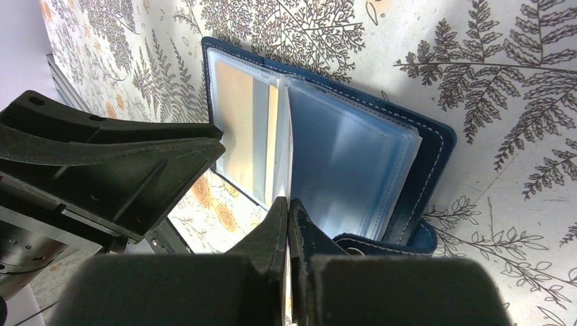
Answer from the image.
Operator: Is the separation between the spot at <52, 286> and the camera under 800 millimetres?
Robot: no
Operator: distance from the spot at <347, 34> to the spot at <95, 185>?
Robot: My estimate is 161 millimetres.
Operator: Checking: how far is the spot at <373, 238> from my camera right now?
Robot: 140 millimetres.
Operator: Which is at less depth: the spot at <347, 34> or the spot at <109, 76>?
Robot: The spot at <347, 34> is in front.
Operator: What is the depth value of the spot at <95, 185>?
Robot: Depth: 171 millimetres.
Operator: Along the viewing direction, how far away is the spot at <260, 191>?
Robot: 197 millimetres.
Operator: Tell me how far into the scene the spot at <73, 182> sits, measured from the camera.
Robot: The spot at <73, 182> sits about 165 millimetres away.
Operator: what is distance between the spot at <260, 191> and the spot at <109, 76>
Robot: Around 278 millimetres.
